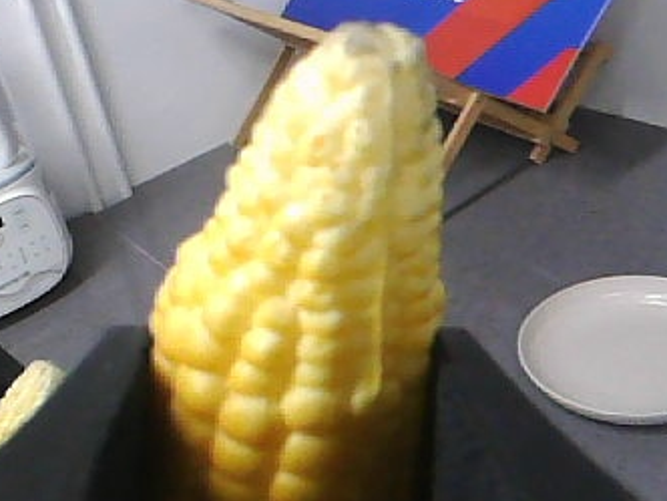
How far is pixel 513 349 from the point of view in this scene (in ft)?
3.118

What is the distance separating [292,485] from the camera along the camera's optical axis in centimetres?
10.5

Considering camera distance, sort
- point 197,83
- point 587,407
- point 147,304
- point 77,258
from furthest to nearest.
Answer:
point 197,83
point 77,258
point 147,304
point 587,407

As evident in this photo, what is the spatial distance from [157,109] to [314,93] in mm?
1358

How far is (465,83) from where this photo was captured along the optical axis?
1.125 metres

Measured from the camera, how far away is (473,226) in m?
1.152

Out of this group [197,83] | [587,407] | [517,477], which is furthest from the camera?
[197,83]

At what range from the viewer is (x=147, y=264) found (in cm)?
123.6

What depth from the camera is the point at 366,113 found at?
0.327 ft

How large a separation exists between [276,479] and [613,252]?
1.000 metres

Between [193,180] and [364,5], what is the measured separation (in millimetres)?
349

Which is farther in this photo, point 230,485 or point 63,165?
point 63,165

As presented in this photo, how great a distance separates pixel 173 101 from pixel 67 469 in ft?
4.542

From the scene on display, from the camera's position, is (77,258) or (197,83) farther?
(197,83)

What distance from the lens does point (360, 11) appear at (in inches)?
52.14

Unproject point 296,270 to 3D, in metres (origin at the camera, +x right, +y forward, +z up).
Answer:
(-0.004, 0.101, -0.002)

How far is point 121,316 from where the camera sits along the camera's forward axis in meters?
1.145

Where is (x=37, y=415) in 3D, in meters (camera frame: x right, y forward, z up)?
(-0.029, 0.097, -0.016)

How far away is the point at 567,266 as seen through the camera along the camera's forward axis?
41.33 inches

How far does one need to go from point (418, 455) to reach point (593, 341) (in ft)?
2.807

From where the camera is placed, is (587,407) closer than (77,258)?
Yes

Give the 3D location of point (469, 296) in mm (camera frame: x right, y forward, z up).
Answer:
(139, 1039, -47)

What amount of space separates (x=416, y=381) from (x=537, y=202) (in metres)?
1.088
